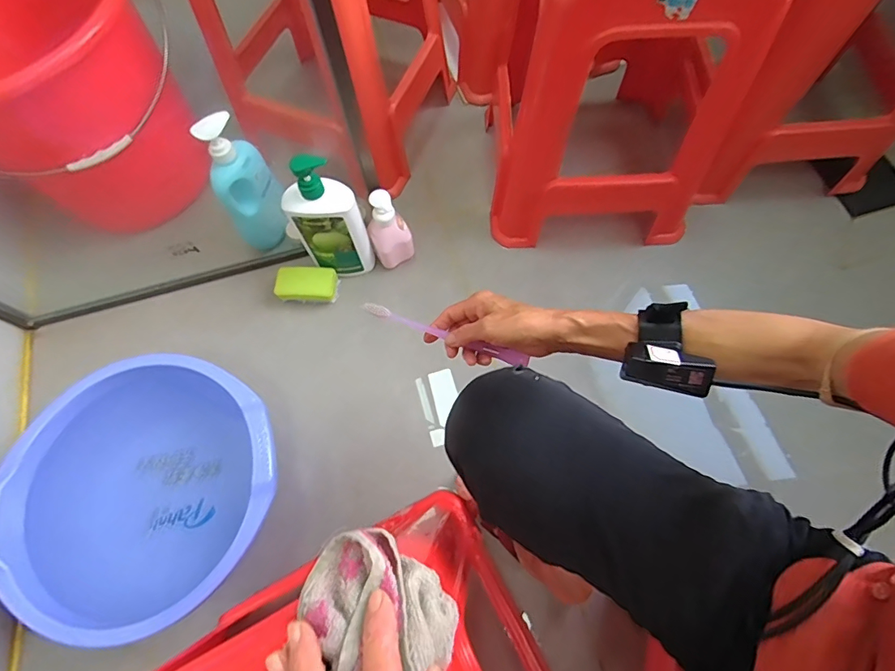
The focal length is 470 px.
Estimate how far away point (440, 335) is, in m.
0.493
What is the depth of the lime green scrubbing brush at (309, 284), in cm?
84.3
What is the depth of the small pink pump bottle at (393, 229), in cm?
81.3
